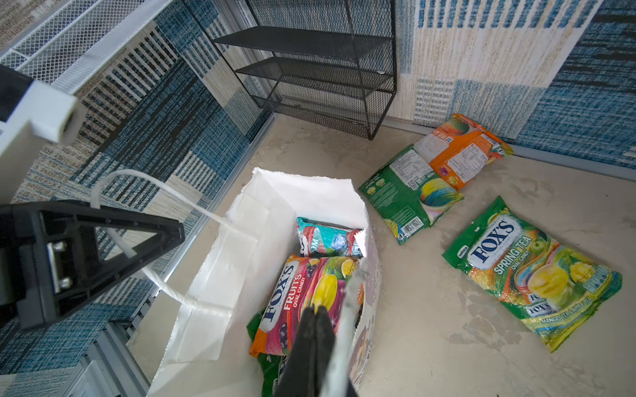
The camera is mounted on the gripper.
Prompt: What's the distance to the surface at [475, 289] from the camera position?
Response: 14.0 inches.

Prompt: So how far away from us is the surface at [505, 264] in this picture?
Response: 13.1 inches.

Prompt: How far does the surface at [423, 326] lie from the point of view of this shot?
Response: 14.0 inches.

Prompt: In this picture, how far from the camera is the surface at [301, 306]?
Response: 10.4 inches.

